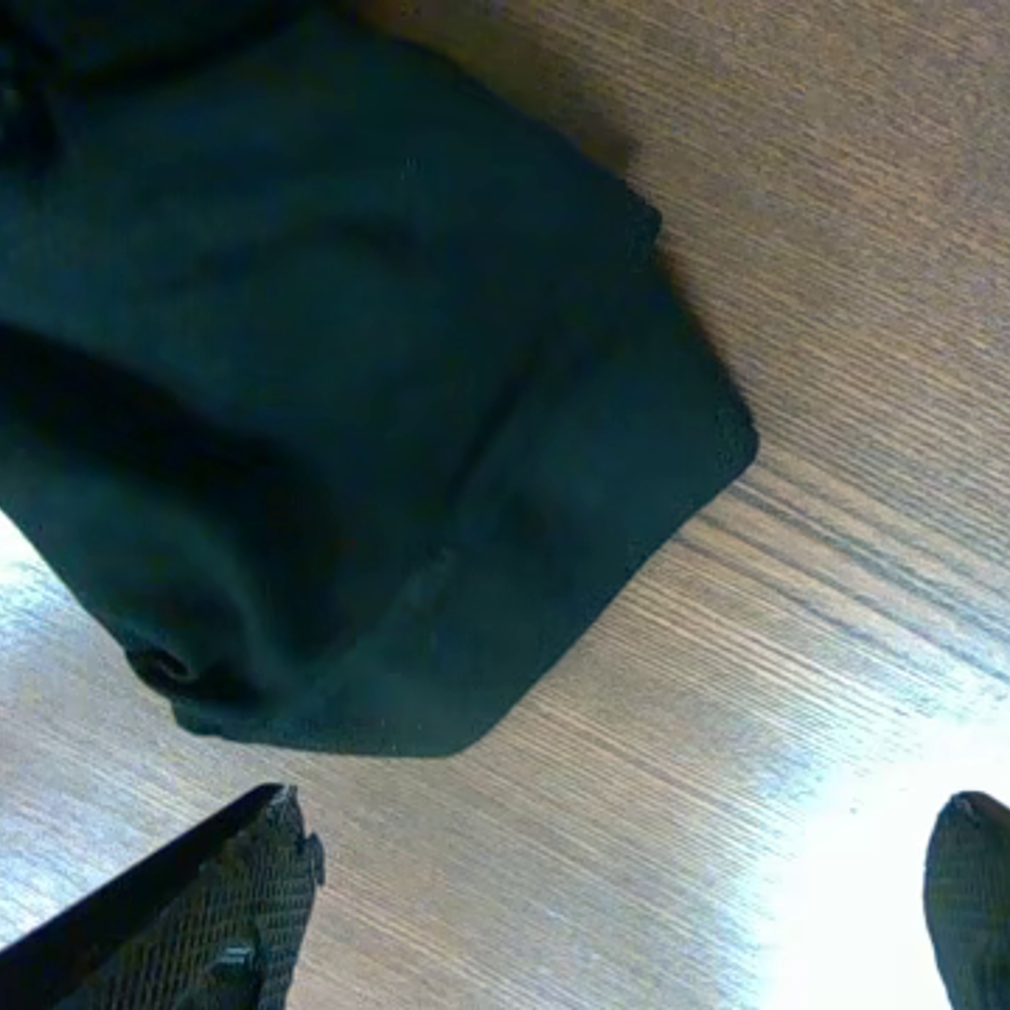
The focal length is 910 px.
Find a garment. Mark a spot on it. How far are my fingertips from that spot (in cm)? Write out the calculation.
Where the fingertips would meet: at (615, 836), depth ≈ 9.5 cm
Garment: at (279, 324), depth ≈ 23.5 cm
Ahead = object depth − fingertip depth = 23.5 − 9.5 = 14.0 cm
Right of the fingertips ≈ -8.7 cm
Down from the fingertips ≈ -8.1 cm
Total distance = √(ahead² + right² + down²) = √(14.0² + (-8.7)² + (-8.1)²) = 18.4 cm
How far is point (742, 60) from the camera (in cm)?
22.9
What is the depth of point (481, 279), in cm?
23.4
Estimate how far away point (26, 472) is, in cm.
23.4
